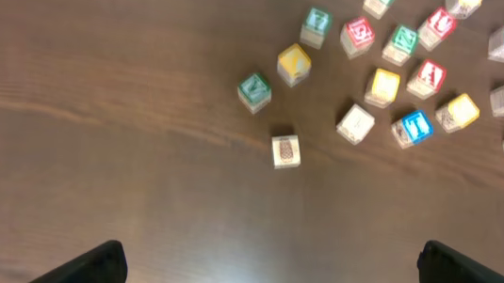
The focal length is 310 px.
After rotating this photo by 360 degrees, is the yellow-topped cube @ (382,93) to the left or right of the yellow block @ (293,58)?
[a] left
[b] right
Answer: [b]
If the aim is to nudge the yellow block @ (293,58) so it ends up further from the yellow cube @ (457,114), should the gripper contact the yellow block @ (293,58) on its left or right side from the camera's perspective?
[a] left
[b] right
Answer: [b]
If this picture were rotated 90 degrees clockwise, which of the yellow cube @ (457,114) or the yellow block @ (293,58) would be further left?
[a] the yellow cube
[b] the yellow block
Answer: [a]
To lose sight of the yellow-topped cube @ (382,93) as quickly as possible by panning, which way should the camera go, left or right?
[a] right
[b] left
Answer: [b]
